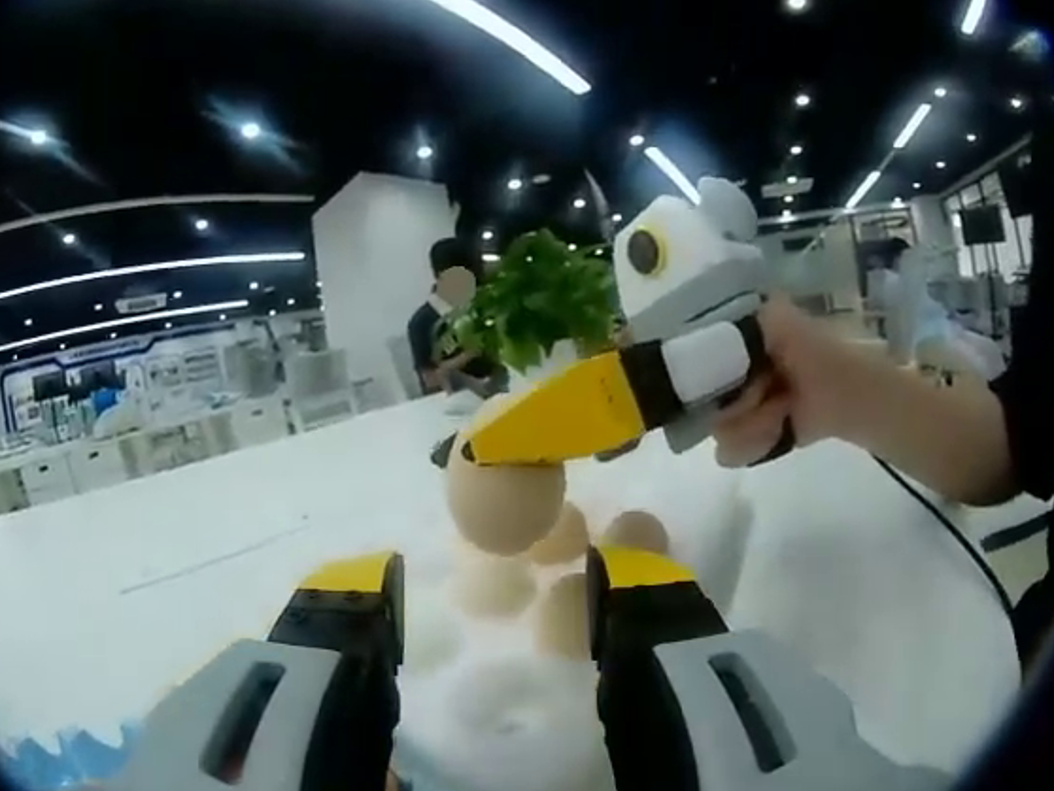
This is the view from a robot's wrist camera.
### Relative to the green plant at (548, 293), does the brown egg at (565, 542) belong to the background or the foreground of the shot?
[A] the foreground
[B] the background
[A]

### By the rule that equal-sized things look smaller with distance, which of two equal-sized objects at these positions would seem largest, the green plant at (548, 293) or the brown egg at (565, 542)?
[A] the green plant
[B] the brown egg
[B]

